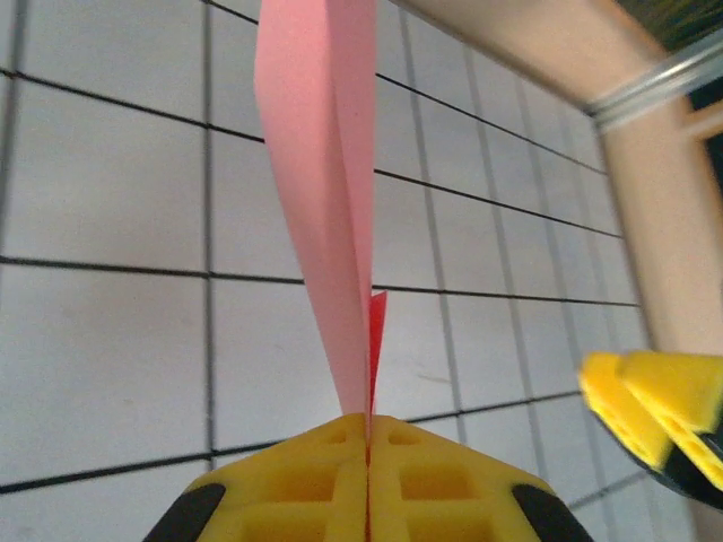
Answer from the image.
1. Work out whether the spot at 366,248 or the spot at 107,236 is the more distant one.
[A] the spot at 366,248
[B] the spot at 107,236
B
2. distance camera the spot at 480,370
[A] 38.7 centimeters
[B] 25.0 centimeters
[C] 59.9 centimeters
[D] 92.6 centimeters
A
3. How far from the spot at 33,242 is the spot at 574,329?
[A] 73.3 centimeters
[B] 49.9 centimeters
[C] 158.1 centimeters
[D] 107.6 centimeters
B
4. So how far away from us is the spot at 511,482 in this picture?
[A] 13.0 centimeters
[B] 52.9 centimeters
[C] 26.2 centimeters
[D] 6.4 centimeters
D
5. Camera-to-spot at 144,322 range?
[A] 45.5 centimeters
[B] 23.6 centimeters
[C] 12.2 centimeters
B
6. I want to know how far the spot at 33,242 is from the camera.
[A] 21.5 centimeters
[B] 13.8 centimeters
A
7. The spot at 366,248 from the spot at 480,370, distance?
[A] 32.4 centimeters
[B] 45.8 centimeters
A
